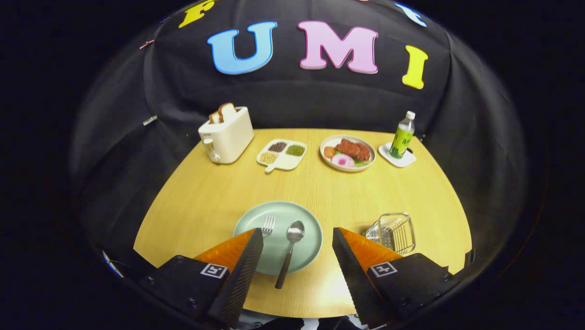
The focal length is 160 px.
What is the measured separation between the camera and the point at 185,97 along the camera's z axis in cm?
58.3

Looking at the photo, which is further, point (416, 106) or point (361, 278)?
point (416, 106)

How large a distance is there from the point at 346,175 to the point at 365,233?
215 millimetres

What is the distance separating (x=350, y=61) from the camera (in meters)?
0.489

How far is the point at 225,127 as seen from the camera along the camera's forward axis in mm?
450

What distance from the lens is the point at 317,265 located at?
255 millimetres

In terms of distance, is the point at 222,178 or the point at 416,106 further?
the point at 416,106

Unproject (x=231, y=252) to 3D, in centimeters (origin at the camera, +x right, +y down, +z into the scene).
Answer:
(-4.5, 7.2, 9.1)

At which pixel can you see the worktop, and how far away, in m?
[205, 202], 0.403 m

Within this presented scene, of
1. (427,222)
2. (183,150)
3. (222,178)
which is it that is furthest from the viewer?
(183,150)

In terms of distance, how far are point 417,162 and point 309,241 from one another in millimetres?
533

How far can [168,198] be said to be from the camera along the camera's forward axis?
411 millimetres

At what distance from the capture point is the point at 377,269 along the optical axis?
0.058 metres

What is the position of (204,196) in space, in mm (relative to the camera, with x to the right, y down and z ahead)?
(-272, 109, 421)

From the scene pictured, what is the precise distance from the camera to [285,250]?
0.287 m

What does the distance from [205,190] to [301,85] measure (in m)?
0.588

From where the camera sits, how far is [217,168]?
1.731 feet

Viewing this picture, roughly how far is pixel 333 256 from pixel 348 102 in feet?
2.221
